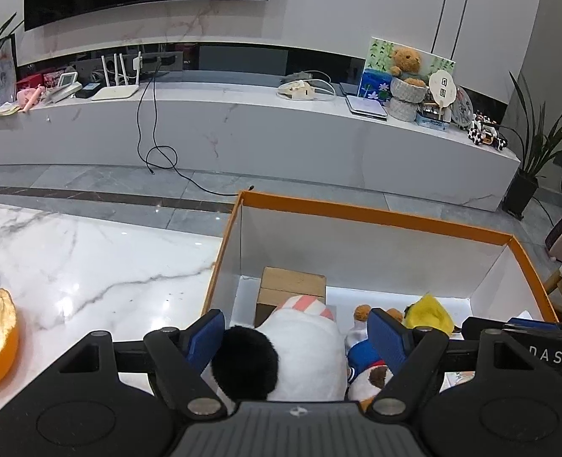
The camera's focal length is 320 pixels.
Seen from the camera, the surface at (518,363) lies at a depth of 0.067 m.
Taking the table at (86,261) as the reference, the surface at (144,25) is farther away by 0.662 m.
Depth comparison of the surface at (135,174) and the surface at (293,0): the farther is the surface at (135,174).
